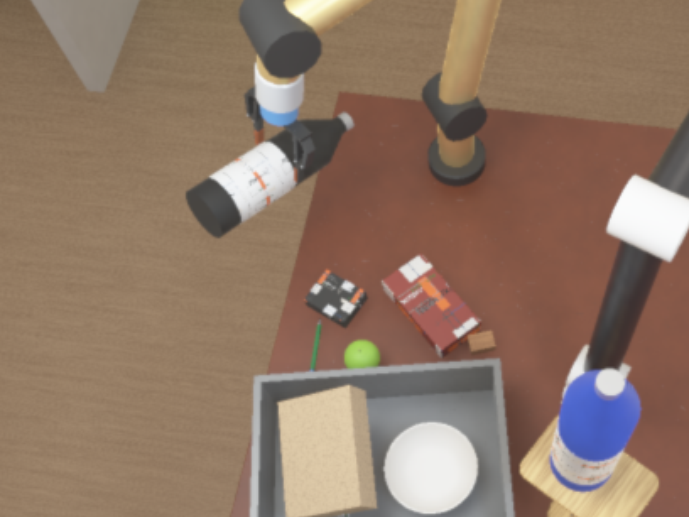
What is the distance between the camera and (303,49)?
1271 mm

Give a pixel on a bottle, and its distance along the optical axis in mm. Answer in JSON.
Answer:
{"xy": [260, 176], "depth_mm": 1488}

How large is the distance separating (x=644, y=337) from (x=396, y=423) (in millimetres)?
464

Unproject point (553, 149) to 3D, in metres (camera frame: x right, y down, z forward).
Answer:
(0.408, -0.213, 1.757)

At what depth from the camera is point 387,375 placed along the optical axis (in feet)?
4.824

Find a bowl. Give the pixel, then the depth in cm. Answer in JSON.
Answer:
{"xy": [431, 468], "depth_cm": 148.7}

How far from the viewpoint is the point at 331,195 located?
1.775 m

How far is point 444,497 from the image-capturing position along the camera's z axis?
4.776 feet

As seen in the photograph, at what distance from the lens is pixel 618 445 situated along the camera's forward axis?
39.09 inches

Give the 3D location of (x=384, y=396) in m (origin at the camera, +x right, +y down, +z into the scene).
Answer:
(0.068, 0.238, 1.556)

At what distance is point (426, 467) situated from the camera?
1.490m

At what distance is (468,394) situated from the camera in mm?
1543

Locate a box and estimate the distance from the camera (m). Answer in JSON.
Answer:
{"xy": [336, 299], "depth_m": 1.636}

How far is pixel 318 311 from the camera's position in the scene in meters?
1.653
